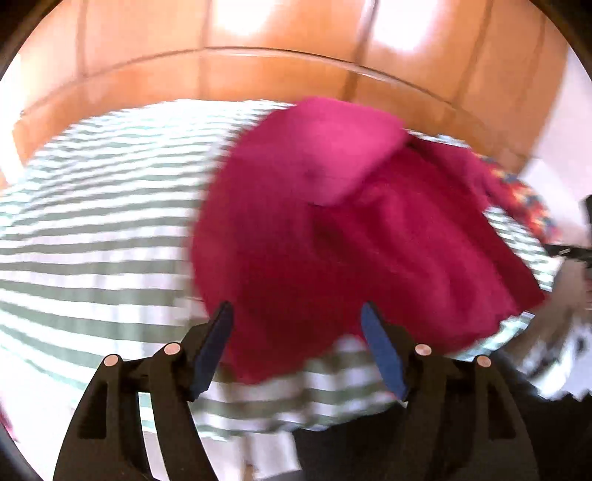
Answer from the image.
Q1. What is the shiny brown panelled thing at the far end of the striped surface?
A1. It looks like the wooden headboard of a bed.

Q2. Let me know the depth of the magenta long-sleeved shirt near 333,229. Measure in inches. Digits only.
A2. 9.0

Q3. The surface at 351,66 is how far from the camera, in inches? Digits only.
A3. 17.9

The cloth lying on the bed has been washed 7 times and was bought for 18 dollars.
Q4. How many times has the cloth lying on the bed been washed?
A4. It has been washed 7 times.

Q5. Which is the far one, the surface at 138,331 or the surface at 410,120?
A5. surface at 410,120

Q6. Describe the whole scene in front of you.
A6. A crumpled piece of fabric lies on a bed with a striped sheet, and a shiny panelled headboard stands behind it. Your two gripper fingers reach in from the bottom of the view. Part of another dark device and some patterned fabric can be seen at the right.

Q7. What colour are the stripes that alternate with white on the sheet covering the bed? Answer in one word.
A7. Green

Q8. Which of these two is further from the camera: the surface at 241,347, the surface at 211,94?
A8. surface at 211,94

